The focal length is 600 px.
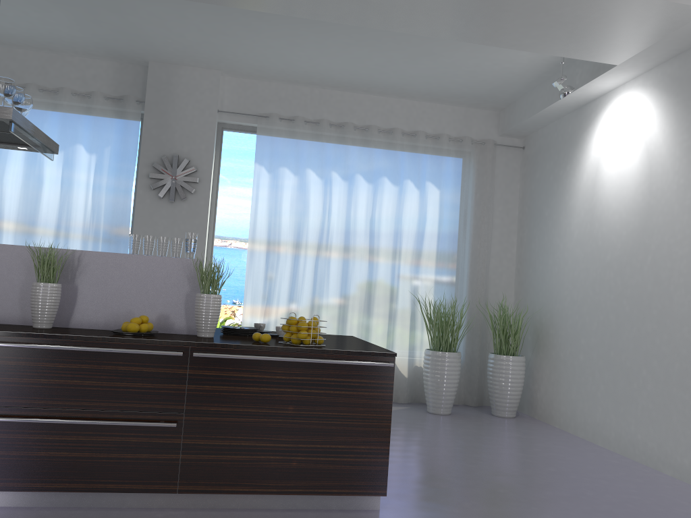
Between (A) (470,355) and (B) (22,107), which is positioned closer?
(B) (22,107)

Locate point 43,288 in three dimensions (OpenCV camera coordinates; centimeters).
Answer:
(-162, 16, 321)

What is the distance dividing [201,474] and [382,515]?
3.19 ft

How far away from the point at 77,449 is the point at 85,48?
466 centimetres

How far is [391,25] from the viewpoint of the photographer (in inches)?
177

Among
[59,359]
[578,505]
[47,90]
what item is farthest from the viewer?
[47,90]

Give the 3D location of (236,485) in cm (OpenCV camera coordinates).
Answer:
(-56, 116, 306)

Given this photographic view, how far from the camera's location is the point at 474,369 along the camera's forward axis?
6882 mm

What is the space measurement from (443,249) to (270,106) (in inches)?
100

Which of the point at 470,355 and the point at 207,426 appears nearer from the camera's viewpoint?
the point at 207,426

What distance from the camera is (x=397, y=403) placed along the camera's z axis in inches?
264

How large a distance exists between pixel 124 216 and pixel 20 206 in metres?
1.01

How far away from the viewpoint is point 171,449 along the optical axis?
9.90ft

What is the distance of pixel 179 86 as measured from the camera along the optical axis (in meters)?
6.41

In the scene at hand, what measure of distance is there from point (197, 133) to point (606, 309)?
443 cm

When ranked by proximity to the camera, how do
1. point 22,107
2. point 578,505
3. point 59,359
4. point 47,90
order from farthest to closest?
point 47,90, point 22,107, point 578,505, point 59,359

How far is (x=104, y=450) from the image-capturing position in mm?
2963

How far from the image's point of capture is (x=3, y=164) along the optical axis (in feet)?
20.2

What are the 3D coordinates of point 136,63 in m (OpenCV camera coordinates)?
(-2.26, -2.11, 6.46)

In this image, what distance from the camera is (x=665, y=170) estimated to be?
4700 mm

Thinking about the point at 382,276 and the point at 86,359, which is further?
the point at 382,276

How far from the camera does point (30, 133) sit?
12.4ft

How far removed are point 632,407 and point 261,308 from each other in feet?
12.1
